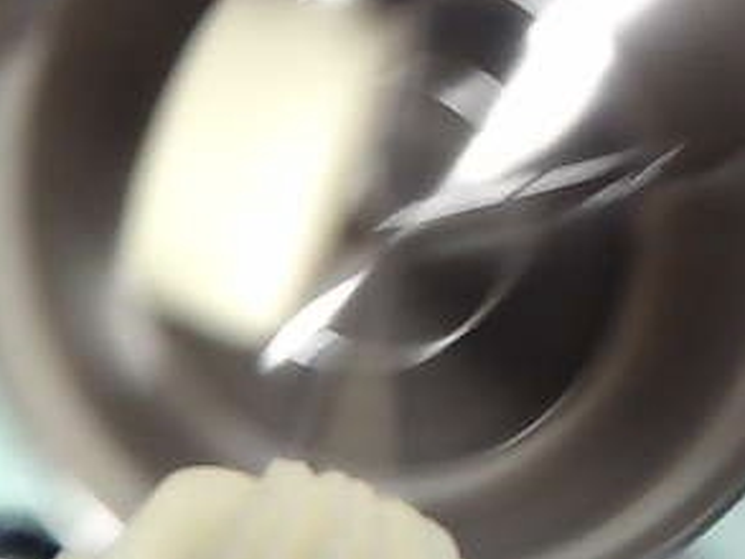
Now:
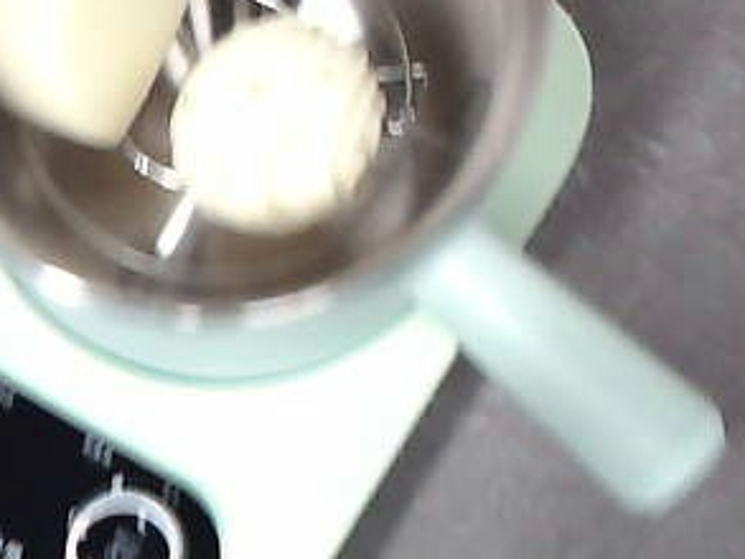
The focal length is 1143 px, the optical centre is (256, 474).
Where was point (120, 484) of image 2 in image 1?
out of view
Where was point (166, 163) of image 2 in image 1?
[337, 356]
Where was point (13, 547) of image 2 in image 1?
out of view
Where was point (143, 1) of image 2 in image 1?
[302, 164]
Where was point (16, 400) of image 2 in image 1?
out of view
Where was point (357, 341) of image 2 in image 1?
hidden
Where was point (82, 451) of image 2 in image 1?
out of view
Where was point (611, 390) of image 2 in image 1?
out of view
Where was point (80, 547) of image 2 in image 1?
out of view
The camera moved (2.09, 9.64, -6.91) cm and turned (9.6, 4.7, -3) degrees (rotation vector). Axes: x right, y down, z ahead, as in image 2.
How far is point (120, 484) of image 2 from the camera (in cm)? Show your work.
In image 1: out of view, so can't triangulate
Depth by eye ≈ 32.9 cm
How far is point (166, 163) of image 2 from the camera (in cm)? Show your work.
In image 1: (337, 356)
Lens distortion: small
Without the rotation = (337, 356) rotated by (-9.6, -4.7, 3) degrees = (244, 550)
Parallax in y = 550 − 163 = 387 px
Pixels from centre = 550 − 474 = 76 px
Depth = (focal length × move down − pixels from centre × move ahead) / parallax = (1143 × 9.64 − 76 × (-6.91)) / 387 = (11018.52 − (-525.16)) / 387 = 11543.68 / 387 = 29.8 cm
